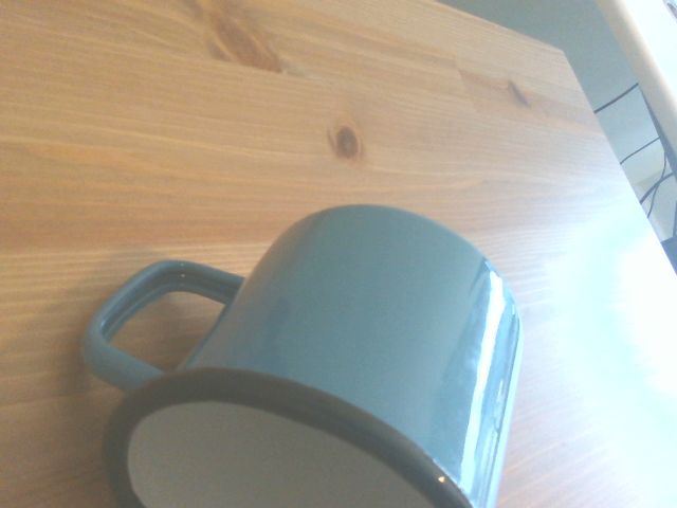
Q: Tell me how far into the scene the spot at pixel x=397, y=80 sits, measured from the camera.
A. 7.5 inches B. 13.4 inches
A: B.
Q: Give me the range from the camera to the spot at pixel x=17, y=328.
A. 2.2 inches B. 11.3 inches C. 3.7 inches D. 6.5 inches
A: D.
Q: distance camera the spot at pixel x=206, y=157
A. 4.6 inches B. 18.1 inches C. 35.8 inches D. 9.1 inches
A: D.
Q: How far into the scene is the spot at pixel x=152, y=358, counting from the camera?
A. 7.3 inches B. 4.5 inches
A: A.
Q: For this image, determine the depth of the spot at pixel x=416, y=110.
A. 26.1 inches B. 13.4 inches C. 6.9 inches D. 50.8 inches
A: B.
